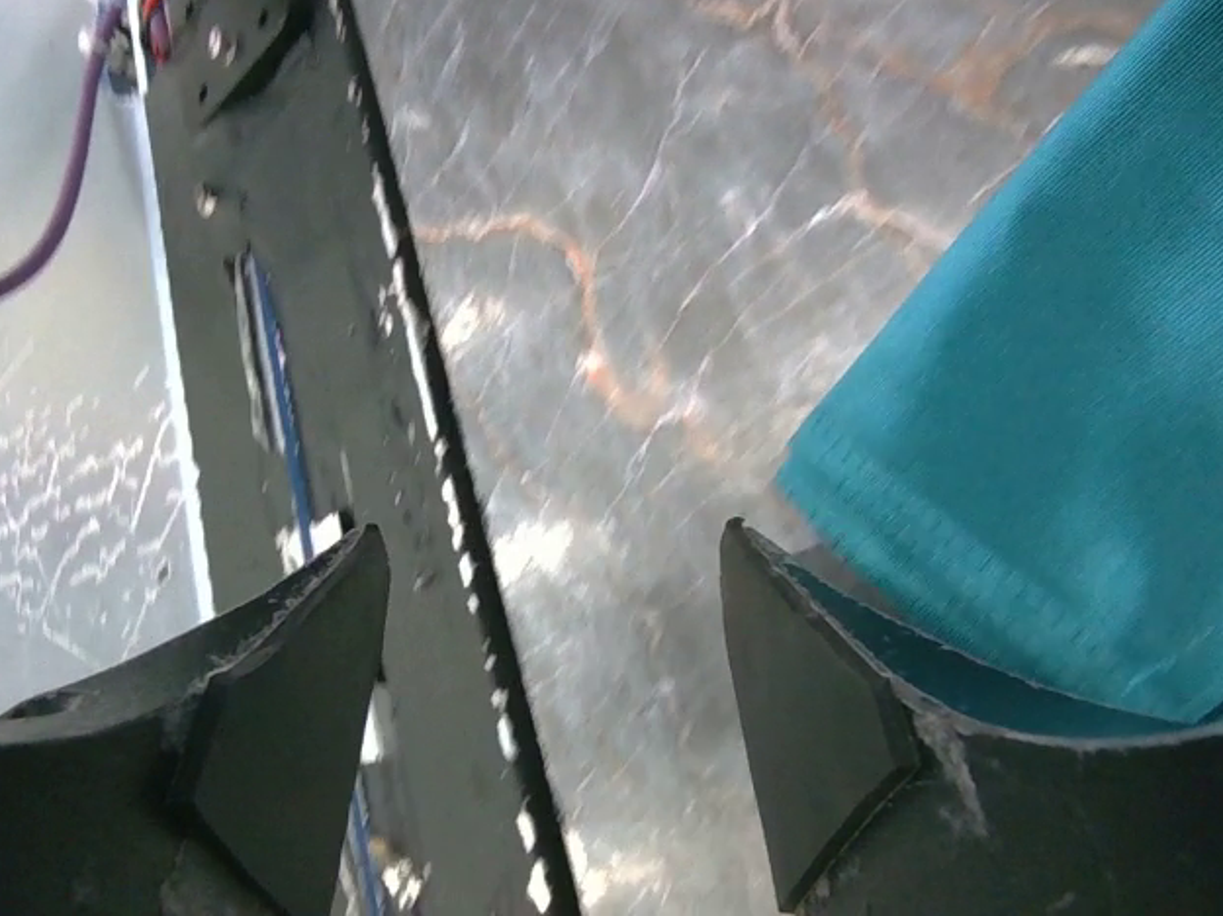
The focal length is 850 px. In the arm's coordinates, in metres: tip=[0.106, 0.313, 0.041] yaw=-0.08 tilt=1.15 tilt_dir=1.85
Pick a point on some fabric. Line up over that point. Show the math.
Fabric: pixel (1092, 464)
Spot straight below the gripper: (658, 546)
Gap right in the image ≈ 0.079 m
Gap up in the image ≈ 0.010 m
Image right, in the arm's axes = (cos(yaw), sin(yaw)) = (cos(-0.08), sin(-0.08)) = (0.997, -0.080)
Image up, in the arm's axes = (-sin(yaw), cos(yaw)) = (0.080, 0.997)
Move = gap right × image right + gap up × image up = 0.079 × (0.997, -0.080) + 0.010 × (0.080, 0.997) = (0.080, 0.004) m
Target = tip + move = (0.106, 0.313) + (0.080, 0.004) = (0.186, 0.317) m
Length of the move = √(0.080² + 0.004²) = 0.080 m
Lined up already (within 0.02 m)? 0.080 ≥ 0.02, so no
